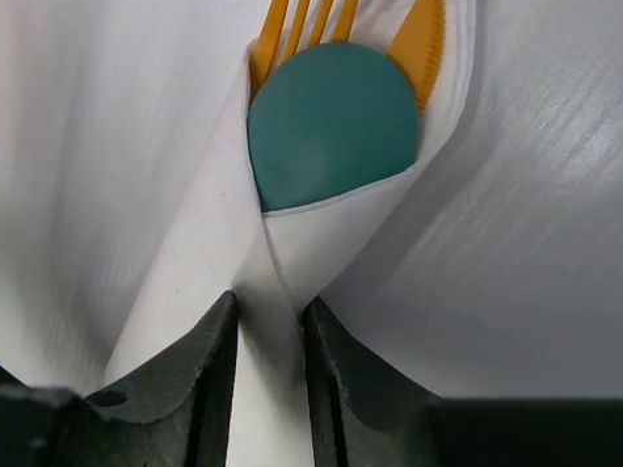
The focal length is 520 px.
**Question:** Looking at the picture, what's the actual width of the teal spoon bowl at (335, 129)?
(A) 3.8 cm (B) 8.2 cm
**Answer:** (A) 3.8 cm

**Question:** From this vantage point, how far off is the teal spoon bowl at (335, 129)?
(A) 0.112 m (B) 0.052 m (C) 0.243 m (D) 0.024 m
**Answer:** (A) 0.112 m

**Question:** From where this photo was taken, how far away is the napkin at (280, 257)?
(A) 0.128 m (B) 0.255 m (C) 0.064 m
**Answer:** (A) 0.128 m

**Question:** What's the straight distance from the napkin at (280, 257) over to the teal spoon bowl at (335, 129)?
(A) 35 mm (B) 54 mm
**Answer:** (A) 35 mm

